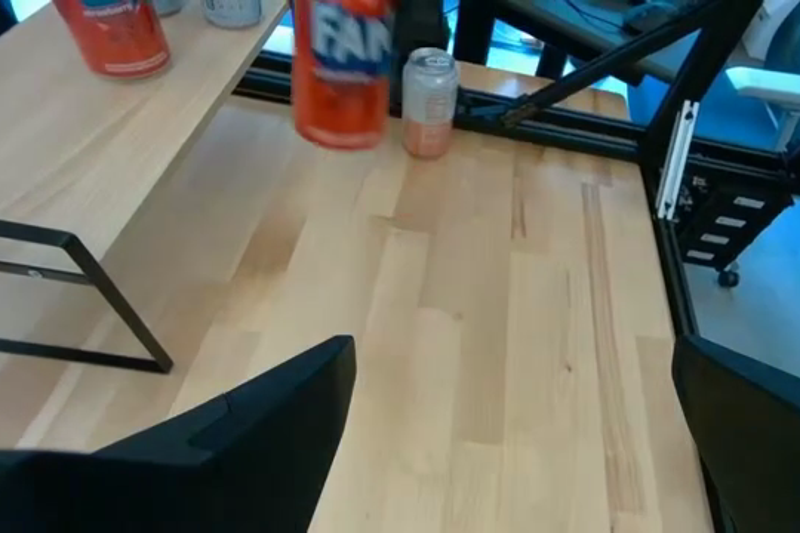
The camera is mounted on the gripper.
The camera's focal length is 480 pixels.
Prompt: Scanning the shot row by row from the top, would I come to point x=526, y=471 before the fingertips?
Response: No

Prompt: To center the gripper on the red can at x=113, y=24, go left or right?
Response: Left

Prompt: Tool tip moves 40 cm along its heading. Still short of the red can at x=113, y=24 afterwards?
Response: No

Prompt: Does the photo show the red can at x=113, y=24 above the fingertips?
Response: Yes

